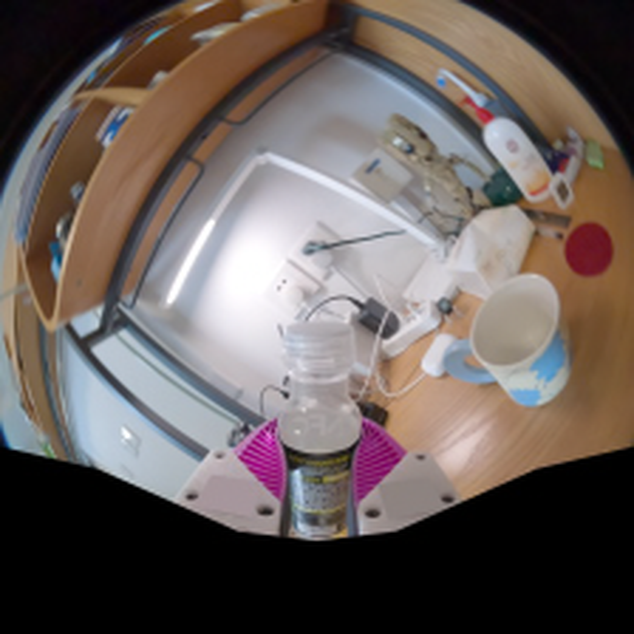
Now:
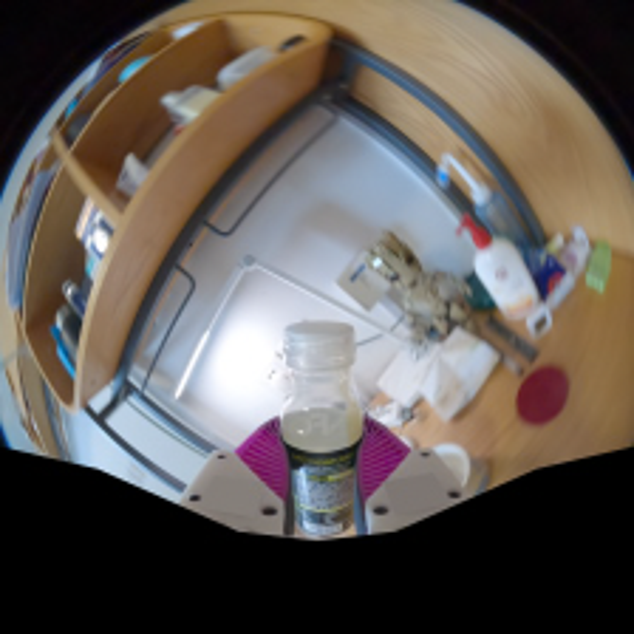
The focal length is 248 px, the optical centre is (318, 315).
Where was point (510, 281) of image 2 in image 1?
[523, 154]
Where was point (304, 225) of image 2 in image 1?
[315, 132]
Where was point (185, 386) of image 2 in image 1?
[182, 311]
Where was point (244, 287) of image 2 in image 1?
[253, 190]
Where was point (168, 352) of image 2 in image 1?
[167, 272]
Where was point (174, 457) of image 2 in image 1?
[168, 412]
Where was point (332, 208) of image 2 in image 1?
[342, 119]
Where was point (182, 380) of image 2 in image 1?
[180, 304]
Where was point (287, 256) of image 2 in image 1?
[298, 159]
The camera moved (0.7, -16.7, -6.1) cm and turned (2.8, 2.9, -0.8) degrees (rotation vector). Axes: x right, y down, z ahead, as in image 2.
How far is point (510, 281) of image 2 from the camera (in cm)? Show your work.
In image 1: (523, 154)
Lens distortion: too large to triangulate
Estimated depth ≈ 27.1 cm
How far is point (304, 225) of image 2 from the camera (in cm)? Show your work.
In image 1: (315, 132)
Lens distortion: too large to triangulate
Estimated depth ≈ 47.4 cm
